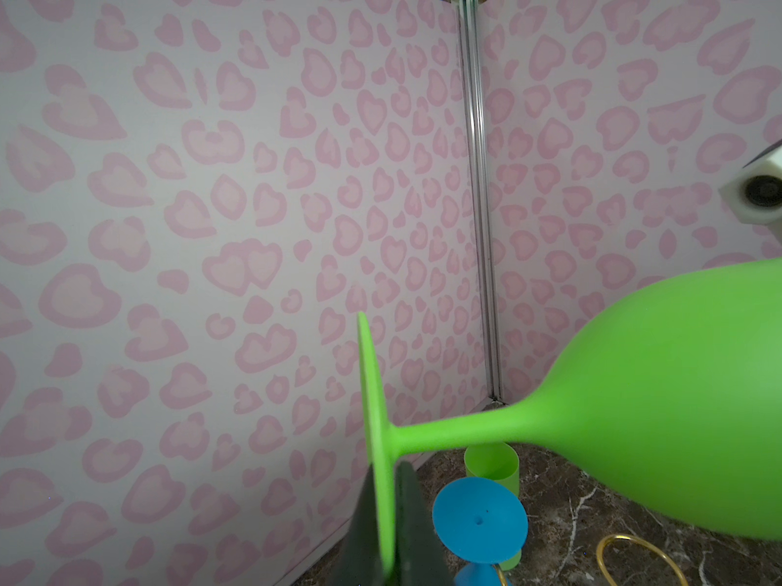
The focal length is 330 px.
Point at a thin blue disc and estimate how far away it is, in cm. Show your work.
Pixel: (480, 515)
Opposite edges: (459, 556), (500, 485)
Size in the image = √((500 - 459)² + (556 - 485)²) = 82 px
Real size ≈ 7.0 cm
Distance = focal length · real size / size in the image = 330 · 7.0 / 82 = 28.2 cm
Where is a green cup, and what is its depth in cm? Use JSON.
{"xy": [496, 460], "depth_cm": 54.6}
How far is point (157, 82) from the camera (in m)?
0.426
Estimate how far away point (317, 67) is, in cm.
56.8
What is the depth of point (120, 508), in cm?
42.7
